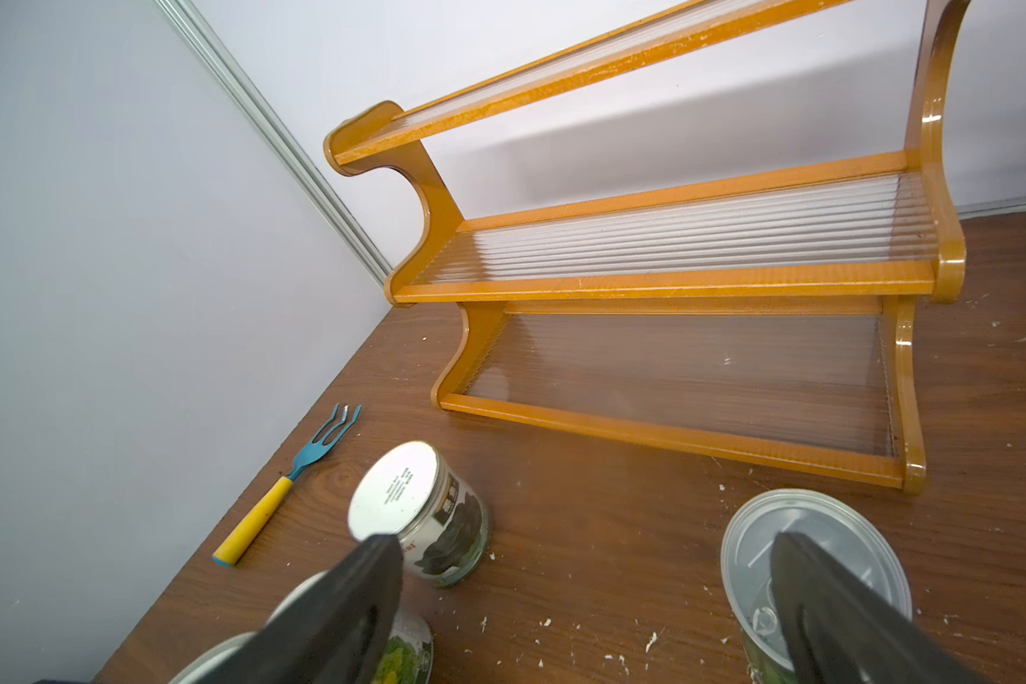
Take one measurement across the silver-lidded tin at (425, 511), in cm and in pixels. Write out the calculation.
Physical span ≈ 12.5 cm
Opposite edges: (365, 475), (485, 548)
Span in the image = √((485 − 365)² + (548 − 475)²) = 140 px
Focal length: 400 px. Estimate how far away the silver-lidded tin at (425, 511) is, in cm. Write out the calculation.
Distance from the camera = focal length × physical span / span in the image = 400 × 12.5 / 140 = 35.7 cm
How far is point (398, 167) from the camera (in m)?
0.46
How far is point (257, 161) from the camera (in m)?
0.68
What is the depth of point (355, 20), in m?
0.54
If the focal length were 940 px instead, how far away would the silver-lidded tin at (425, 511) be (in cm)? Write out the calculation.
Distance from the camera = focal length × physical span / span in the image = 940 × 12.5 / 140 = 83.9 cm
